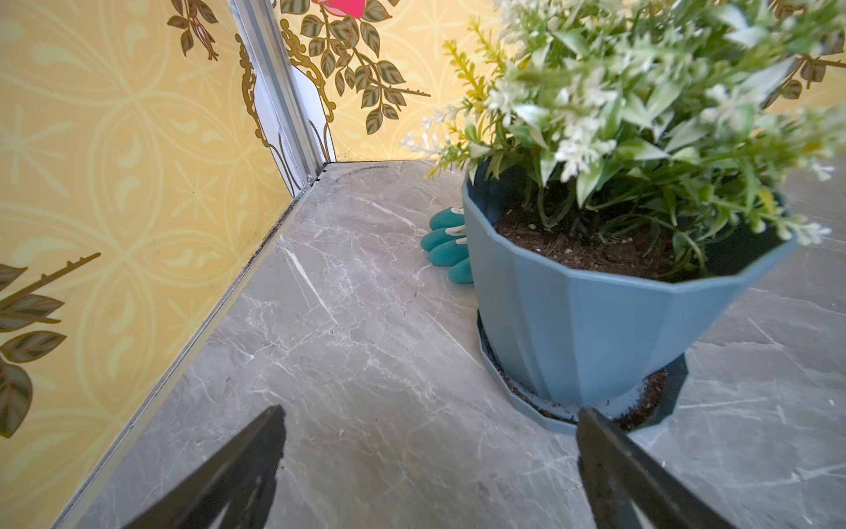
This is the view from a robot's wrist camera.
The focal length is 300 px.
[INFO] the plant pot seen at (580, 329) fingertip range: 2.8 inches
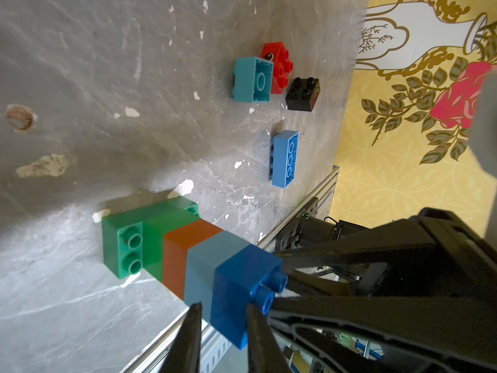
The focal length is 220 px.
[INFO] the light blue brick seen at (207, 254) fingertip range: 1.1 inches
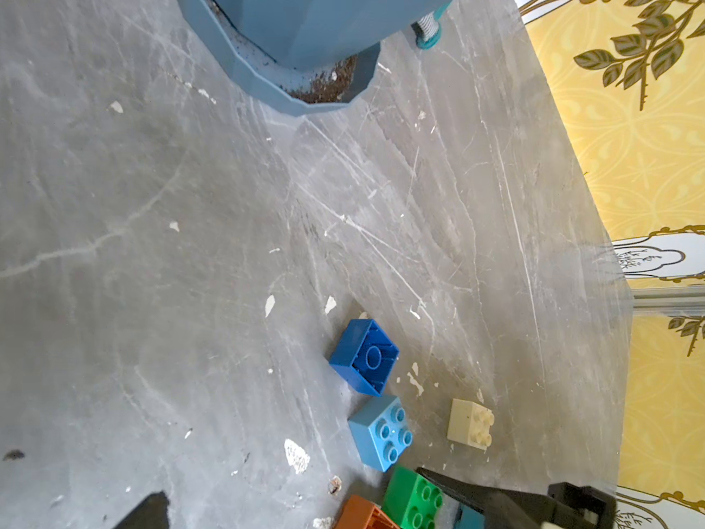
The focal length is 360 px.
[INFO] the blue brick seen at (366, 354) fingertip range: 4.8 inches
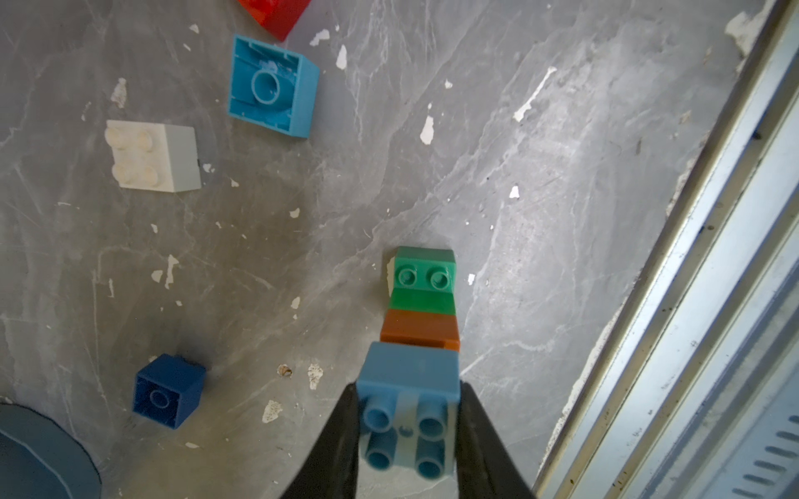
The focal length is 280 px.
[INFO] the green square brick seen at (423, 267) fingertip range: 2.3 inches
